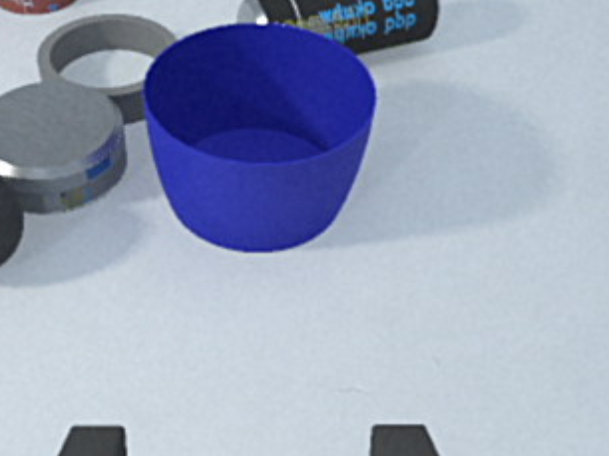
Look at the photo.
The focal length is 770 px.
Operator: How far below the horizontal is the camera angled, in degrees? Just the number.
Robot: 47
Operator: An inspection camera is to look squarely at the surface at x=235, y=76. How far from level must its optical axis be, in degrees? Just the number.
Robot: 6
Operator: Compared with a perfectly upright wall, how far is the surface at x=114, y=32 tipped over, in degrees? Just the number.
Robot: 0
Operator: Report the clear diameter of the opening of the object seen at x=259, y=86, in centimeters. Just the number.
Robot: 11.9
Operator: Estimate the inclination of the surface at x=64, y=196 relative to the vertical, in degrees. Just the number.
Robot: 0
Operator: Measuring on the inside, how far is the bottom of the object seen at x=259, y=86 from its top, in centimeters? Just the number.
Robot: 7.0
